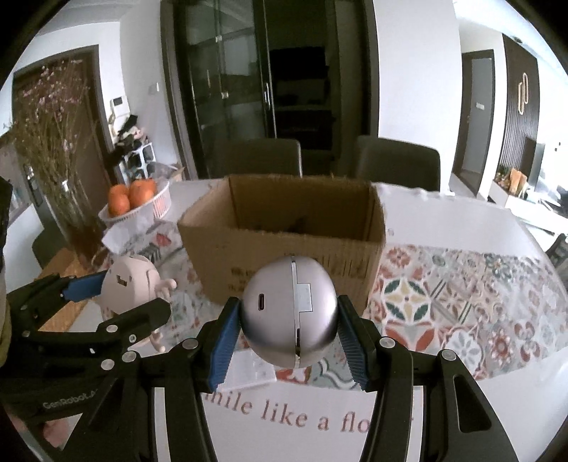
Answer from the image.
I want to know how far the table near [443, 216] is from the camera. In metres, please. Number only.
0.474
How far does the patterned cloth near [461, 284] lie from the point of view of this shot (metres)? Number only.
0.306
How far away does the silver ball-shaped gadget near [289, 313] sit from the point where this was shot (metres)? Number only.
0.097
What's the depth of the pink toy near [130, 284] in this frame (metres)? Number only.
0.117
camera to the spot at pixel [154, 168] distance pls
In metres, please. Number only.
1.605
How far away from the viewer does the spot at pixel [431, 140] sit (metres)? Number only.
1.121
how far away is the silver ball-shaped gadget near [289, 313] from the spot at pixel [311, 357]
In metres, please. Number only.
0.025
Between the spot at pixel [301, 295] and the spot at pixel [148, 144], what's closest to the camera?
spot at pixel [301, 295]
